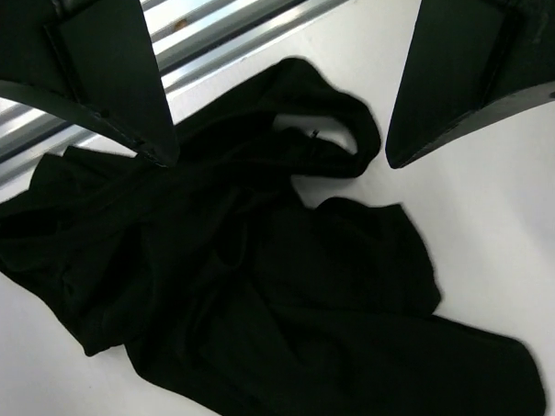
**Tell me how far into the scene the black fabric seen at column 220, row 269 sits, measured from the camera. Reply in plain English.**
The camera is 22.3 cm from the black fabric seen at column 220, row 269.

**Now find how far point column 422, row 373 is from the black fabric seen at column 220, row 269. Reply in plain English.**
About 14.1 cm apart.

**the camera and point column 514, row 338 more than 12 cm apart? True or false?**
true

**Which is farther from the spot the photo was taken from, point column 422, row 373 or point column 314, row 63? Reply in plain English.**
Probably point column 314, row 63.

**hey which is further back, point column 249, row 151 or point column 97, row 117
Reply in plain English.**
Point column 249, row 151 lies farther out.

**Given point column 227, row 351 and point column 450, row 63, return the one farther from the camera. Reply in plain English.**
Point column 227, row 351 lies farther out.

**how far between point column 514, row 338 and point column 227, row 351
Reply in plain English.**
Straight line: 20.3 cm.

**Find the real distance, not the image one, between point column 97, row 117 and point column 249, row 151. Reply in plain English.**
That's roughly 15.4 cm.

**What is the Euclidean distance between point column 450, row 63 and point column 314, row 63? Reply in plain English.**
I get 20.0 cm.

